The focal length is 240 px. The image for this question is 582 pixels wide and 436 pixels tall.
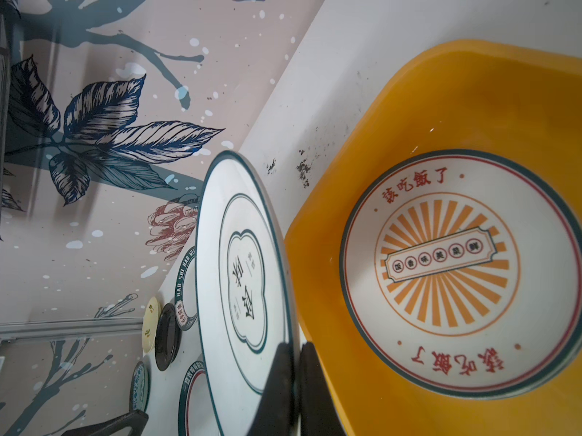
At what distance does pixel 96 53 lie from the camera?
15.50 inches

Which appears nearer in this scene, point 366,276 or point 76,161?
point 366,276

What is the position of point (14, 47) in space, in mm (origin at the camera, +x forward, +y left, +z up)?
(361, 402, 232)

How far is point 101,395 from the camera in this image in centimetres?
75.3

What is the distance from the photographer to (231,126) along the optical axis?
0.545 metres

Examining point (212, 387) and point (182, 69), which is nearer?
point (212, 387)

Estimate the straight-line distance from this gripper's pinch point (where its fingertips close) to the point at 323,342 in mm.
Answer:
138

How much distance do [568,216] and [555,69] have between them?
81mm

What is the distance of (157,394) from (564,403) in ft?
2.627

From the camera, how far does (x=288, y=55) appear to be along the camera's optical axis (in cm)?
48.2

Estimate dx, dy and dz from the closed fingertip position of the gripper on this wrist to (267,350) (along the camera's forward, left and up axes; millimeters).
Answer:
(45, 14, -21)

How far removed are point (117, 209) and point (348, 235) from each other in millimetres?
582

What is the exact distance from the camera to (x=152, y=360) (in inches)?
28.73

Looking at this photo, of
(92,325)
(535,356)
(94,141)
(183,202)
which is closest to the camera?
(535,356)

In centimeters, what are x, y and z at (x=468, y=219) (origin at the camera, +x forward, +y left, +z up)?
(19.1, -14.1, -0.1)

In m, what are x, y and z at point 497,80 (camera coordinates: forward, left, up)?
(0.164, -0.143, 0.089)

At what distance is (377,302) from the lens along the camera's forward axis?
234mm

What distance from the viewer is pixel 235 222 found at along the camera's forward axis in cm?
17.2

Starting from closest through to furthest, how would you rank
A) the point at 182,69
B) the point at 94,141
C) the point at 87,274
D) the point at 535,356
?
1. the point at 535,356
2. the point at 182,69
3. the point at 94,141
4. the point at 87,274

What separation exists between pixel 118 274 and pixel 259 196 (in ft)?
2.641

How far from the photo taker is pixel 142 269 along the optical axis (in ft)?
2.479

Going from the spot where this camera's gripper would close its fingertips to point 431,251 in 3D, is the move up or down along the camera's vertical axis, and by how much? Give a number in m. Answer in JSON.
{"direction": "up", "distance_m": 0.022}

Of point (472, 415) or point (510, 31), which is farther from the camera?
point (510, 31)

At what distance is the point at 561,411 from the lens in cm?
14.9

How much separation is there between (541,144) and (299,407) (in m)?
0.230

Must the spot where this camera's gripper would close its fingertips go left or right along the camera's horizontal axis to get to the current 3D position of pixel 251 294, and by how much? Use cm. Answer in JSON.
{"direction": "left", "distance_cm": 2.6}

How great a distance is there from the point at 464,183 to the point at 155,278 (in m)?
0.861
